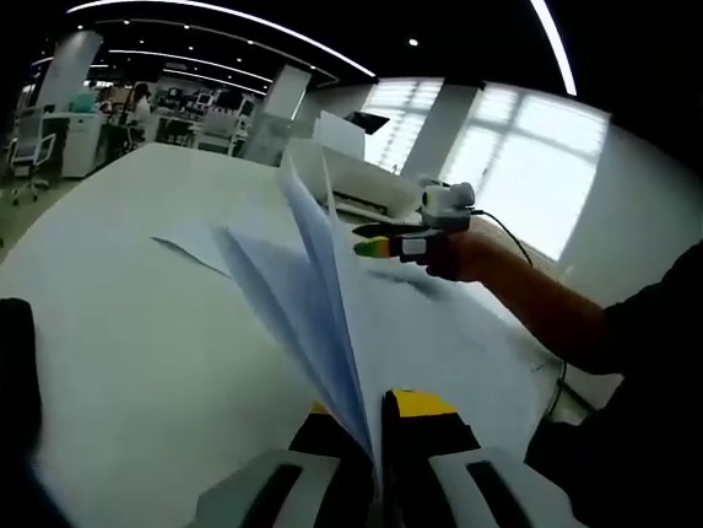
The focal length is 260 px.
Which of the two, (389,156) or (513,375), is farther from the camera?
(389,156)

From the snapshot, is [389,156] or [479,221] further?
[389,156]

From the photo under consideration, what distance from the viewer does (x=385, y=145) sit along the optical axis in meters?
3.762

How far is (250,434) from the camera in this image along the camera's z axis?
0.105 metres

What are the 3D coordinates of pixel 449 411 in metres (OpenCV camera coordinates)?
(0.033, 0.052, 0.075)

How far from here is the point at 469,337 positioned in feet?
0.971

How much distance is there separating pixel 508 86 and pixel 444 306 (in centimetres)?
341.0

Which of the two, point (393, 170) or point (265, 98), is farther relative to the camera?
point (265, 98)

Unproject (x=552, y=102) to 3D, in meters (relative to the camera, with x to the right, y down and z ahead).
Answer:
(2.173, -1.849, 1.782)

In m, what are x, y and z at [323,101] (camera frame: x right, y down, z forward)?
(-0.795, -4.009, 5.468)

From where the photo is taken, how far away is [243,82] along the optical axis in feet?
17.505

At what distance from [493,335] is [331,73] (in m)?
5.893

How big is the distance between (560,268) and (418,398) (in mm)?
2575

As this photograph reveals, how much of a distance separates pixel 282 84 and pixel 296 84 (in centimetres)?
31.9

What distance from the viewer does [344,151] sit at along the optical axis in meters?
0.869

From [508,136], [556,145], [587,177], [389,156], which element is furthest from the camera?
[389,156]

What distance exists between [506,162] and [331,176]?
2573 millimetres

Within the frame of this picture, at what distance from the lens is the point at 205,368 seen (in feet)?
0.423

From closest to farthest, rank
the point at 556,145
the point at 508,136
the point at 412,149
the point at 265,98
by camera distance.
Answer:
the point at 556,145
the point at 508,136
the point at 412,149
the point at 265,98

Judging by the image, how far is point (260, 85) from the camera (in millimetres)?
5472

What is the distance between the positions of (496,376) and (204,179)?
0.624m

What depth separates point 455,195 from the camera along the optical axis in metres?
0.348

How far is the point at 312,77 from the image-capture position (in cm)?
520.5
